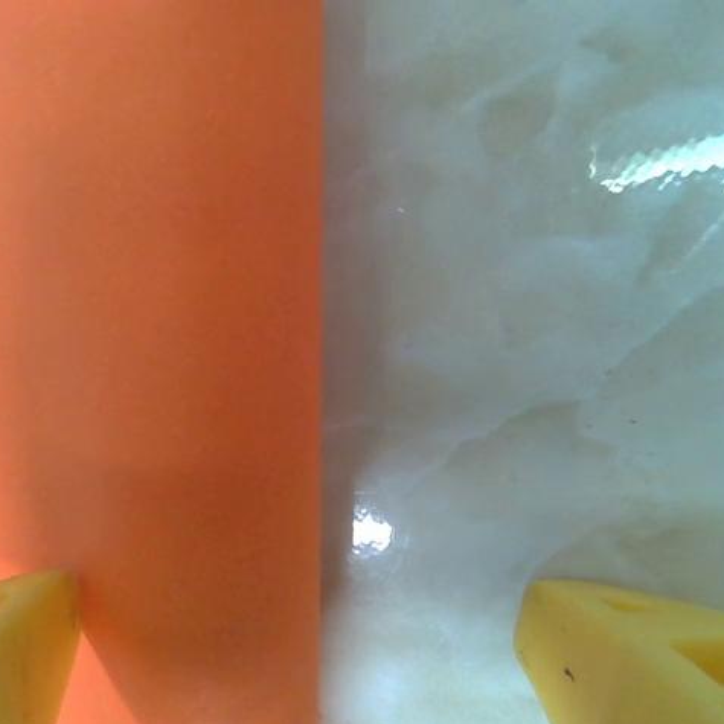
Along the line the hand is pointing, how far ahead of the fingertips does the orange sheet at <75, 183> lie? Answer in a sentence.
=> Along the gripper's pointing direction, the orange sheet at <75, 183> lies ahead of the fingertips by 0.3 inches.
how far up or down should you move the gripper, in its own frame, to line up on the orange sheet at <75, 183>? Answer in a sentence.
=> The up/down move of the end effector in its own frame that lines it up with the orange sheet at <75, 183> is 2.4 inches up.
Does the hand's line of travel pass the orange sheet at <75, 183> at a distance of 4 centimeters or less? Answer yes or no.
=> No
